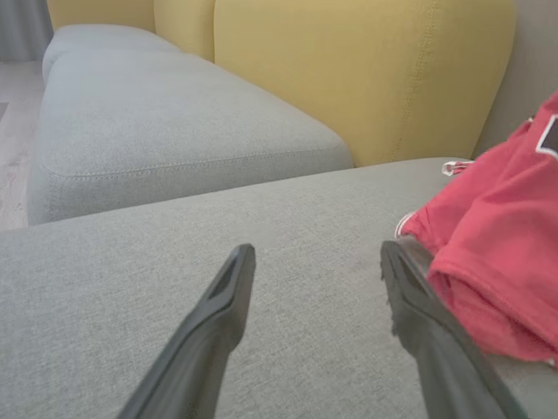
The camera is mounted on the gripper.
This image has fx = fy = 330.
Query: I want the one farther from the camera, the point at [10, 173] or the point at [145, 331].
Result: the point at [10, 173]
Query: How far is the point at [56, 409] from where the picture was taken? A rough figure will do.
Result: 15 centimeters
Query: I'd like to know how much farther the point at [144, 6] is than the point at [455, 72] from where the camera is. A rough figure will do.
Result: 173 centimeters
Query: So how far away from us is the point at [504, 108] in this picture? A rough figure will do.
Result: 71 centimeters
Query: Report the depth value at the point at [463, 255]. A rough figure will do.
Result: 18 centimeters
